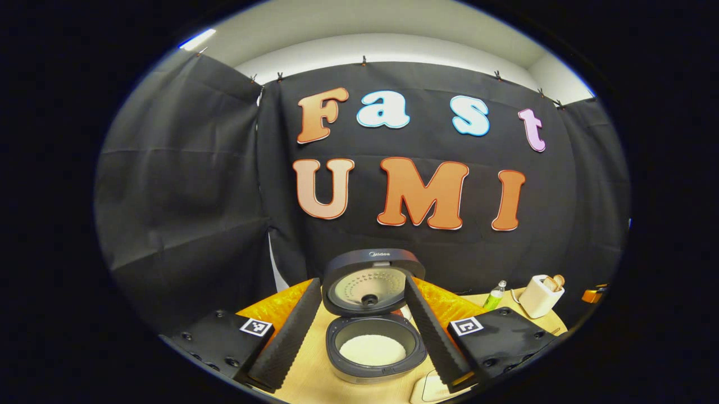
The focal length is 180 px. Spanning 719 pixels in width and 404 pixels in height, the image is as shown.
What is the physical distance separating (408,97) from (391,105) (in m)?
0.094

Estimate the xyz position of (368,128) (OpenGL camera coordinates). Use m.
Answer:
(0.033, 0.390, -0.736)

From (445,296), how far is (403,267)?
226 millimetres

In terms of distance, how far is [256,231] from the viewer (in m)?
0.862

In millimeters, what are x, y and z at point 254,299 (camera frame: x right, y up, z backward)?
(-612, -624, -761)

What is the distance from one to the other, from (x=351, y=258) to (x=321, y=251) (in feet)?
2.188

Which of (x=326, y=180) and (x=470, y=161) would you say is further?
(x=326, y=180)

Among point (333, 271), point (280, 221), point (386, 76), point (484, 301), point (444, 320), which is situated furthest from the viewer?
point (280, 221)

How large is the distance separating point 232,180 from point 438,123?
1.011m

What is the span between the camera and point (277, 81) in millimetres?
807

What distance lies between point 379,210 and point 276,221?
60.9cm

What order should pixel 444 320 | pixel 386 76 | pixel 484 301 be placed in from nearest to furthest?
pixel 444 320
pixel 484 301
pixel 386 76

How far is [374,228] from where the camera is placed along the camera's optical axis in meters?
0.794

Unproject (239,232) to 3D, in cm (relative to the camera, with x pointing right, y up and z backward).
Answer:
(-60.4, -15.7, -73.2)

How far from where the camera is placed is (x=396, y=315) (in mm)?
403

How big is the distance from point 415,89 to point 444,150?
1.215 ft

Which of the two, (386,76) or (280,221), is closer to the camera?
(386,76)

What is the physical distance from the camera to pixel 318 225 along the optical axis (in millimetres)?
892

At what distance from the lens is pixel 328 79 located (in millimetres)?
743

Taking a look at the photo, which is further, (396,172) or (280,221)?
(280,221)

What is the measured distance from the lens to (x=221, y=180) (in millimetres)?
642

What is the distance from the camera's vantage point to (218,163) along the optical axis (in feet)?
2.024

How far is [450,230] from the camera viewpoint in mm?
701
